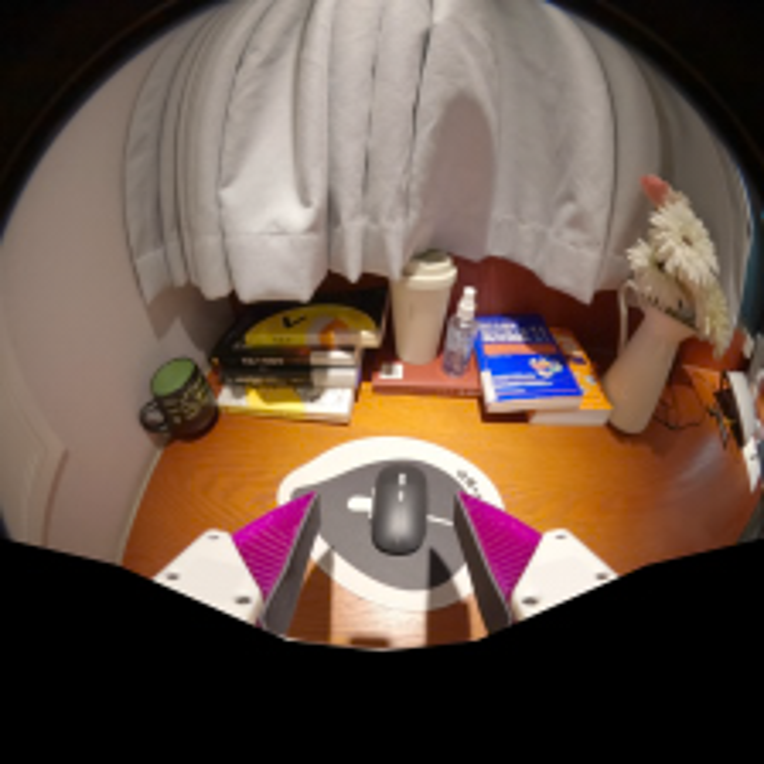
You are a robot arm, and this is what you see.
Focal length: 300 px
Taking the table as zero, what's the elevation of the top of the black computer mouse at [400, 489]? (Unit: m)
0.037
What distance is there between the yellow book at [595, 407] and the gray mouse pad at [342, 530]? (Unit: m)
0.394
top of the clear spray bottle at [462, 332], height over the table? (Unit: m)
0.157
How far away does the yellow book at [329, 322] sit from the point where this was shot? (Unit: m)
0.432
